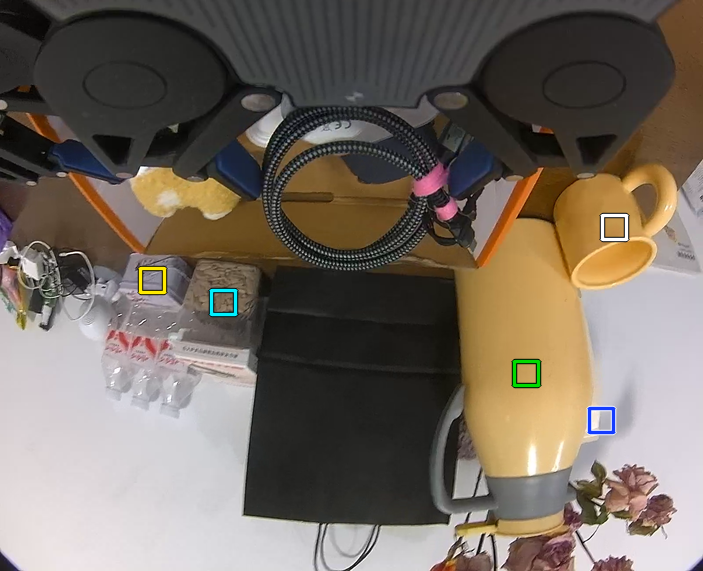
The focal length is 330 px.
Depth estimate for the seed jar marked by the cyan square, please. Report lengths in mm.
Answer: 404 millimetres
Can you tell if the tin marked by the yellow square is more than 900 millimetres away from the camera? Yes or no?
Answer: no
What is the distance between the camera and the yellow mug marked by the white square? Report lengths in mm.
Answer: 209 millimetres
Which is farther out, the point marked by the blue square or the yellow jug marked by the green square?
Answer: the point marked by the blue square
